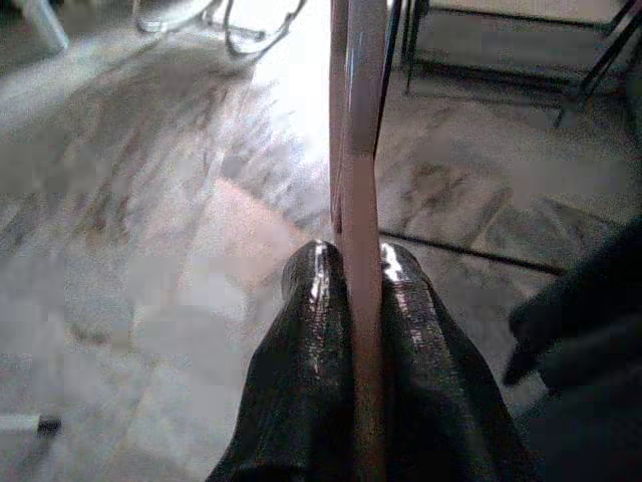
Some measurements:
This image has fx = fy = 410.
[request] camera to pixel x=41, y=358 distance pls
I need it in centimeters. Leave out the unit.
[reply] 79
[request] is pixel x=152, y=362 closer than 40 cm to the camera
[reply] no
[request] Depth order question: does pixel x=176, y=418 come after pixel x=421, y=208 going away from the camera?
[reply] no
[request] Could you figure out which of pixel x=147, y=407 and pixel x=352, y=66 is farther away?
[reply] pixel x=147, y=407
